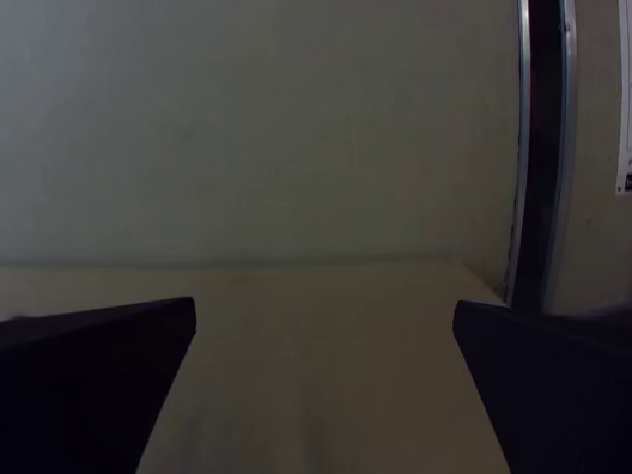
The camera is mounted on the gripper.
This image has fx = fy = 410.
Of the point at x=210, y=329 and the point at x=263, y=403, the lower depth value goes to the point at x=263, y=403.
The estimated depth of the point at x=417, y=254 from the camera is 602 mm.
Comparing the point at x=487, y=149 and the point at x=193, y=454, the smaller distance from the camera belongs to the point at x=193, y=454.
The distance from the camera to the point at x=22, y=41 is 468 mm.
